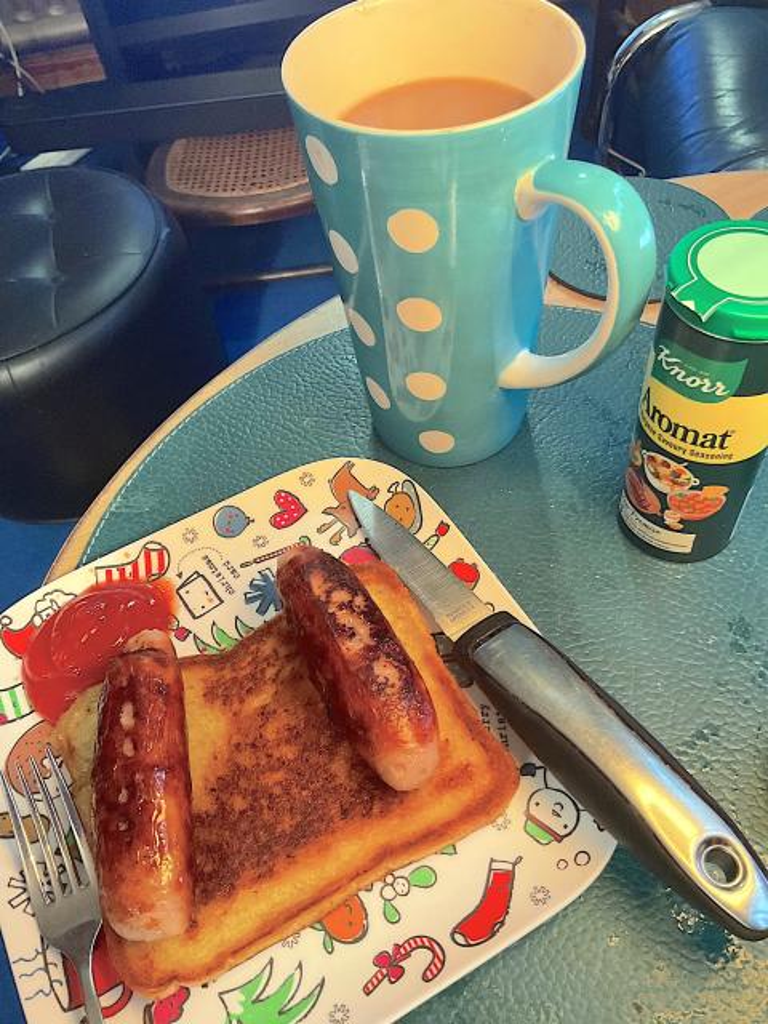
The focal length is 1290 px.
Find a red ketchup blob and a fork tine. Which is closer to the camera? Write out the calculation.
Red ketchup blob: at (87, 640), depth ≈ 42.7 cm
Fork tine: at (72, 816), depth ≈ 38.5 cm
Comparison: 38.5 < 42.7
Answer: fork tine
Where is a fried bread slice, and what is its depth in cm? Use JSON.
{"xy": [295, 796], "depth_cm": 38.8}
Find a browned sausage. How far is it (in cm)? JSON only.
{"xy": [144, 794], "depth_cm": 35.5}
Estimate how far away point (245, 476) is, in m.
0.488
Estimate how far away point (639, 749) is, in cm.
35.7
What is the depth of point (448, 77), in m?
0.430
